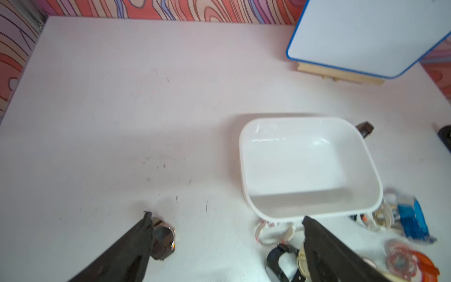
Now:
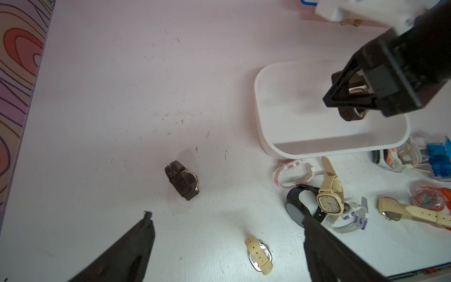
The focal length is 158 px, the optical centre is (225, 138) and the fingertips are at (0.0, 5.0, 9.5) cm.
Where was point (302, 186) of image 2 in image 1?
[282, 247]
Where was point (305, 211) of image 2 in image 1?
[284, 278]
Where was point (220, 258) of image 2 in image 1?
out of view
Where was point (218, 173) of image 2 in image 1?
[197, 227]
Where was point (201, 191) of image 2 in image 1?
[177, 248]
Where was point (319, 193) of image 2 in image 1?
[299, 256]
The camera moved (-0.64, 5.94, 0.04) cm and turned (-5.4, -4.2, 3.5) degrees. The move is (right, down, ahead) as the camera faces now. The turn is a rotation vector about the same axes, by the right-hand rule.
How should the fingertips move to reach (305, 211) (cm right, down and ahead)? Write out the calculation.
Same point in image 1: (284, 278)
Lens distortion: small
With the camera's turn undone = (284, 278) rotated by (5.4, 4.2, -3.5) degrees = (300, 253)
Disparity in y = 253 - 211 = 42 px
Pixels from centre = 253 - 138 = 115 px
Depth = (focal length × move down - pixels from centre × move ahead) / disparity = (158 × 5.94 - 115 × 0.04) / 42 = (938.52 - 4.6) / 42 = 933.92 / 42 = 22.2 cm
Right of the camera ≈ 11.3 cm
Down from the camera ≈ 9.6 cm
Offset = (right, down, depth) - fingertips = (11.3, 9.6, 22.2) - (0.0, 5.0, 9.5) = (11.3, 4.6, 12.7) cm
Is that point where the fingertips would close? no
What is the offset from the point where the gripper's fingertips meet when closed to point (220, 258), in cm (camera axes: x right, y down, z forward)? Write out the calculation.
Same point in image 1: out of view, so can't triangulate
Estimated depth ≈ 24.8 cm
Right of the camera ≈ -0.9 cm
Down from the camera ≈ 17.7 cm
Offset = (right, down, depth) - fingertips = (-0.9, 17.7, 24.8) - (0.0, 5.0, 9.5) = (-0.9, 12.7, 15.3) cm
Is that point where the fingertips would close? no
